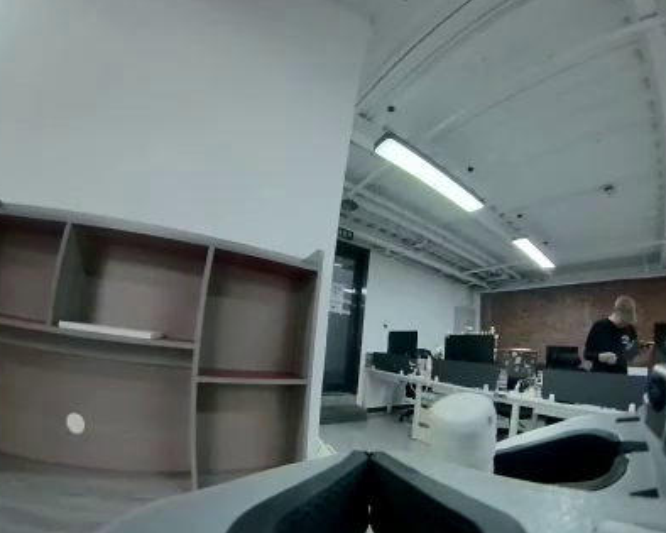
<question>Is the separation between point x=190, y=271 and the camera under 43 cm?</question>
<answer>no</answer>
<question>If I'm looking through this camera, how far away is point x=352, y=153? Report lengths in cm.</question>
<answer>Looks like 246.9 cm.</answer>
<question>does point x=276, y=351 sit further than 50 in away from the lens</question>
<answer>no</answer>
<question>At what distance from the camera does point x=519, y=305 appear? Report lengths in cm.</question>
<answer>440.1 cm.</answer>
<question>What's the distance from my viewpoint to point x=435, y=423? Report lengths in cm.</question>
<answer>Depth: 9.9 cm.</answer>
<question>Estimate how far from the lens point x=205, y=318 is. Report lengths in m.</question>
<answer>Maybe 0.602 m.</answer>
